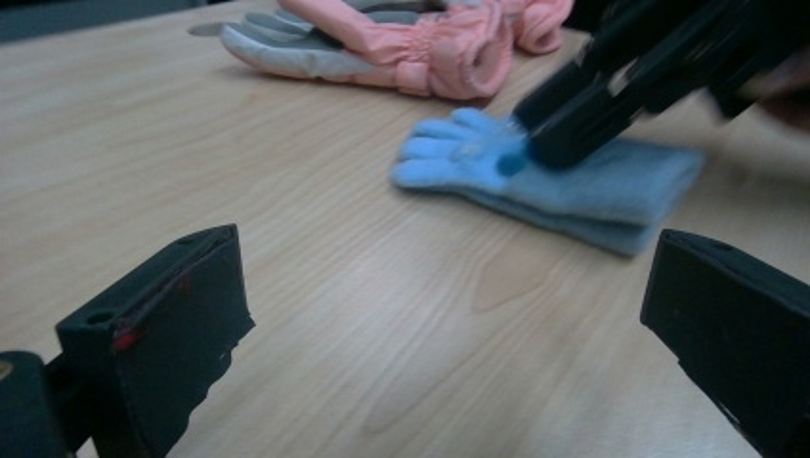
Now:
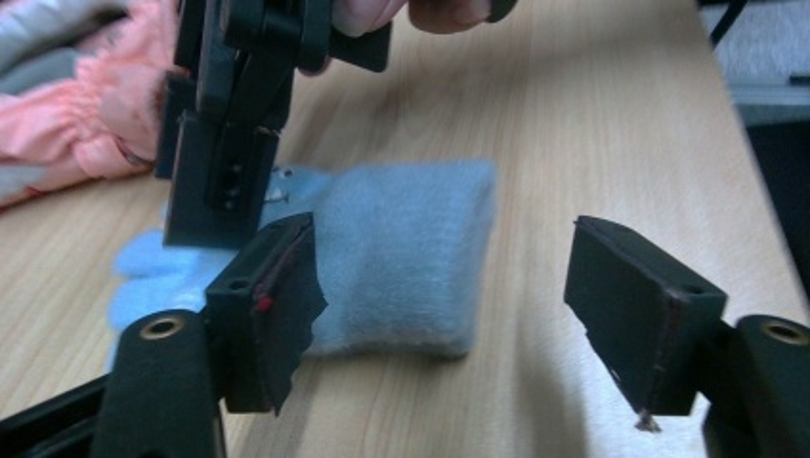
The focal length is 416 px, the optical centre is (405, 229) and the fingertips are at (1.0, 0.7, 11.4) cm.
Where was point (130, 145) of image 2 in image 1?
[434, 75]
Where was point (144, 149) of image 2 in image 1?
[440, 81]
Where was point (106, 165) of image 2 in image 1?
[411, 81]
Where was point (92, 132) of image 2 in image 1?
[416, 58]
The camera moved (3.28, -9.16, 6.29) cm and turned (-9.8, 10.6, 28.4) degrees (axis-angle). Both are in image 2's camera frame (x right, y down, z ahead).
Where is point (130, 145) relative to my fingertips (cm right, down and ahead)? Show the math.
Same point in image 1: (434, 75)
Lens distortion: small
With the camera's turn undone = (434, 75) rotated by (9.8, -10.6, -28.4) degrees = (255, 11)
Shift in y = 11 - 145 = -134 px
Pixels from centre = 11 - 229 = -218 px
Depth = (focal length · move down - pixels from centre · move ahead) / shift = (416 · (-9.16) - (-218) · 6.29) / (-134) = (-3810.56 - (-1371.22)) / (-134) = -2439.34 / (-134) = 18.2 cm
Right of the camera = (x - centre x) · depth / focal length = (130 - 405) · 18.2 / 416 = -12.0 cm
Down from the camera = (y - centre y) · depth / focal length = (145 - 229) · 18.2 / 416 = -3.7 cm
From the fingertips = (right, down, depth) - fingertips = (-12.0, -3.7, 18.2) - (1.0, 0.7, 11.4) = (-13.0, -4.4, 6.8) cm
Between the fingers? no
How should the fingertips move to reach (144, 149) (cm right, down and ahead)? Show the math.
Same point in image 1: (440, 81)
Lens distortion: small
With the camera's turn undone = (440, 81) rotated by (9.8, -10.6, -28.4) degrees = (265, 15)
Shift in y = 15 - 149 = -134 px
Pixels from centre = 15 - 229 = -214 px
Depth = (focal length · move down - pixels from centre · move ahead) / shift = (416 · (-9.16) - (-214) · 6.29) / (-134) = (-3810.56 - (-1346.06)) / (-134) = -2464.5 / (-134) = 18.4 cm
Right of the camera ≈ -11.7 cm
Down from the camera ≈ -3.6 cm
From the fingertips = (right, down, depth) - fingertips = (-11.7, -3.6, 18.4) - (1.0, 0.7, 11.4) = (-12.7, -4.3, 7.0) cm
Between the fingers? no
